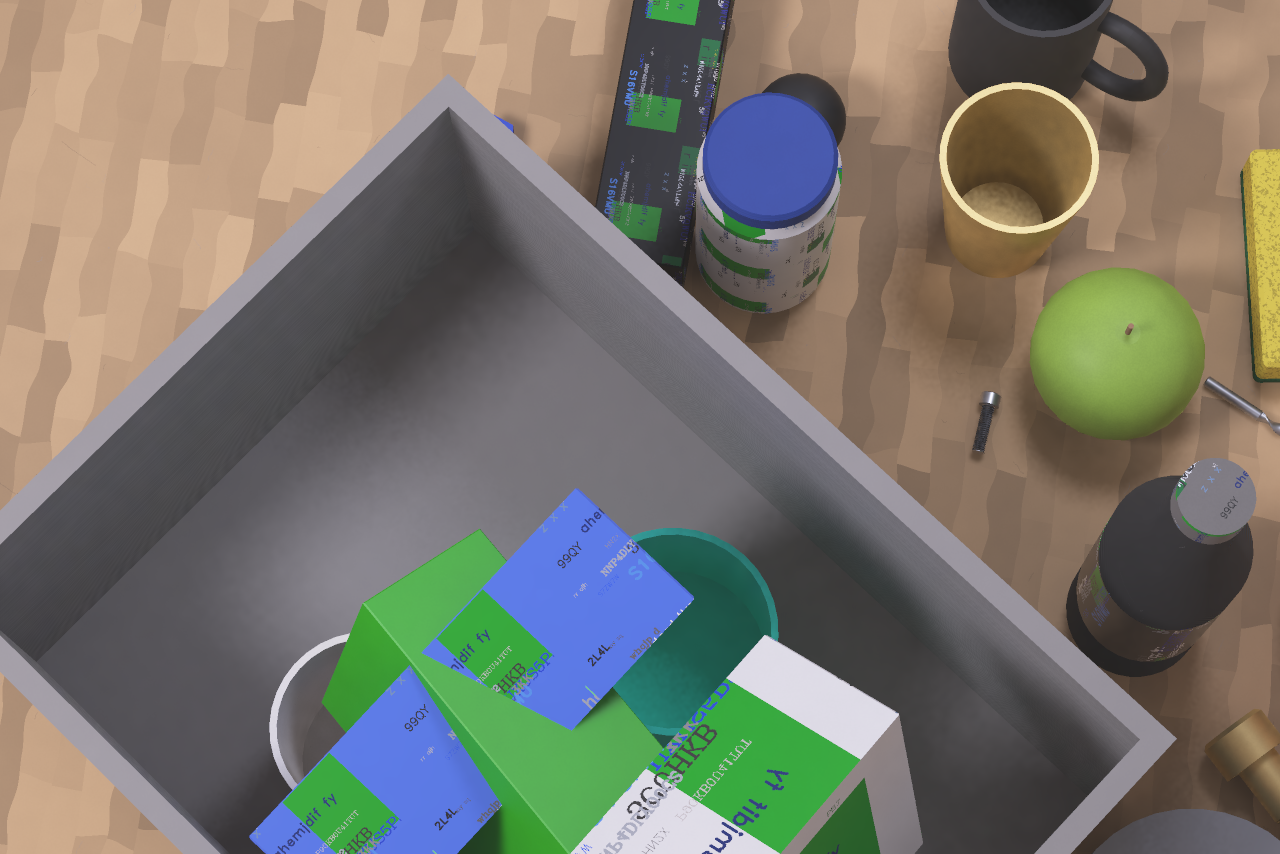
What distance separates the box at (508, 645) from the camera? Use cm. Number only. 123
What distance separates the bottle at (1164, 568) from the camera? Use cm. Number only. 127
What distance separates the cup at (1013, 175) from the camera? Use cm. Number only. 147
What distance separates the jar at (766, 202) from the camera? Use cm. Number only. 134
